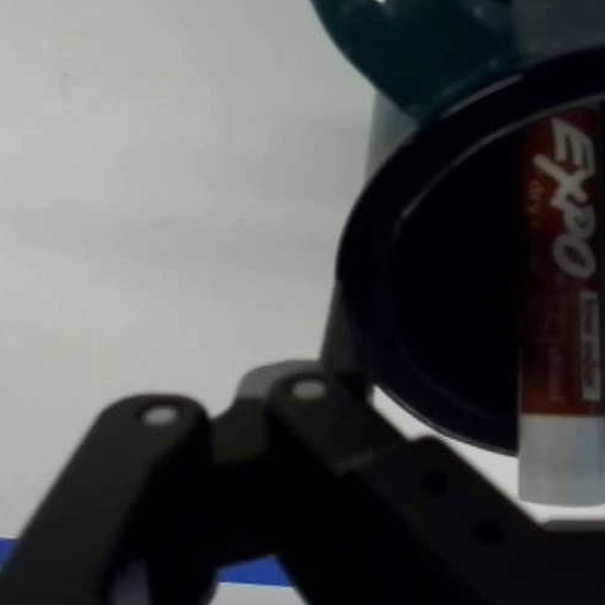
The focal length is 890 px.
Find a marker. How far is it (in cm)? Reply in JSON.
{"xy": [565, 308], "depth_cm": 17.1}
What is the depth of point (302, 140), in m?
0.251
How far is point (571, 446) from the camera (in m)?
0.165
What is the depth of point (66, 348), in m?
0.310
